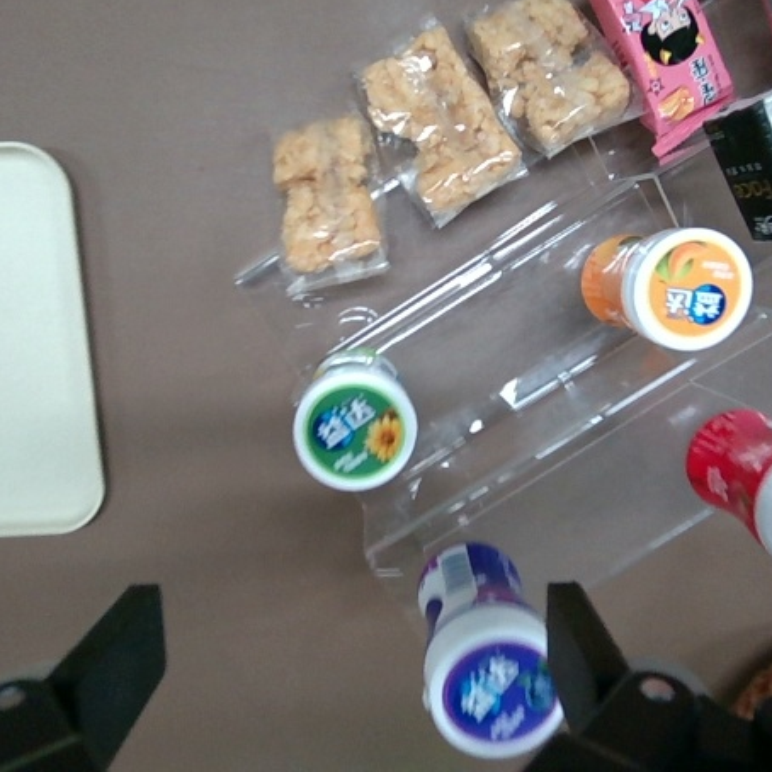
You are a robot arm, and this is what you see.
Which of the two, the green gum @ (x=354, y=432) or the blue gum @ (x=488, y=670), is closer to the fingers of the gripper?
a. the blue gum
b. the green gum
Answer: a
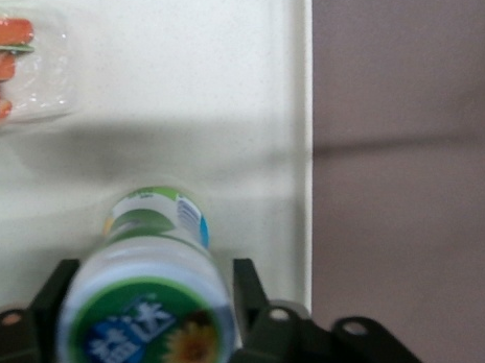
Which of the two, the tray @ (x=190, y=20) or the green gum, is closer to the fingers of the gripper?
a. the tray
b. the green gum
Answer: b
